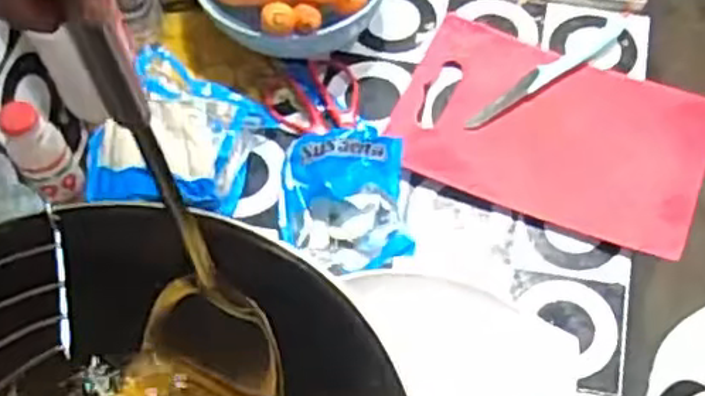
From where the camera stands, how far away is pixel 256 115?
748 millimetres

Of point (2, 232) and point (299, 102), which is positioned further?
point (299, 102)

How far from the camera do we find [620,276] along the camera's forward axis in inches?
26.17

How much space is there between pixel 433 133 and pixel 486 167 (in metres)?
0.057

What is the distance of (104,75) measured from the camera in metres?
0.316

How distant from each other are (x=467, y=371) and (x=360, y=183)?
181 mm

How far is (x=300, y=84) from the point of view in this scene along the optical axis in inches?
30.93

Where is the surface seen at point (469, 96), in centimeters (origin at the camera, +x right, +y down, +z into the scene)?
(10.9, -9.2, 76.0)

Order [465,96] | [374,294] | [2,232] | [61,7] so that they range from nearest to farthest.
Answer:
[61,7] → [2,232] → [374,294] → [465,96]

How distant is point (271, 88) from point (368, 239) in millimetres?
184

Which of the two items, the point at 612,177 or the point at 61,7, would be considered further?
the point at 612,177

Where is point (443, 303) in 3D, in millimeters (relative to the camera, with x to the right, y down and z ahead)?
(75, 86, 657)

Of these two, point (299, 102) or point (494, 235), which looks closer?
point (494, 235)

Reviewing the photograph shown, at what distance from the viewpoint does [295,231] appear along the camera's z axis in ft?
2.292

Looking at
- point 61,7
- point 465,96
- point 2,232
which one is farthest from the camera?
point 465,96

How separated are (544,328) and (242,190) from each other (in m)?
0.281

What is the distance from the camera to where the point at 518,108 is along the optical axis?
2.477 feet

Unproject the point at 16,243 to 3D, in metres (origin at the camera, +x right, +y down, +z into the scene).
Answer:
(-0.172, 0.026, 0.451)

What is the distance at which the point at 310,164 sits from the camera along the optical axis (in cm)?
69.4

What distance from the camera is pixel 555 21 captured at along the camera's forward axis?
80.7cm

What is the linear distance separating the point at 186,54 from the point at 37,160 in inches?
7.46

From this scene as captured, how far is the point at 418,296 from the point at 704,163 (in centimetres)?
29.0

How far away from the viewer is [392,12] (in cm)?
83.2
